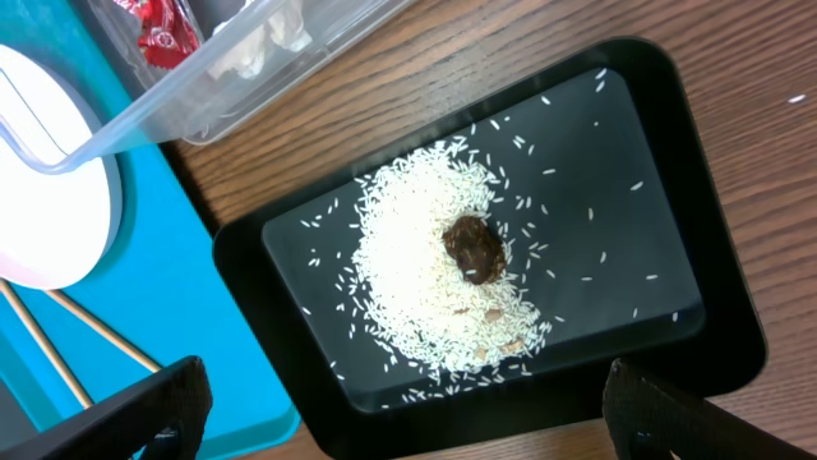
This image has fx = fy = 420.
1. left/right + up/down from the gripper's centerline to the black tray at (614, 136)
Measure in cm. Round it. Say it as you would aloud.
Right: eleven centimetres, up: two centimetres.
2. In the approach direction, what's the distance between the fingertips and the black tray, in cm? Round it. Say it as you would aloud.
Fifteen centimetres.
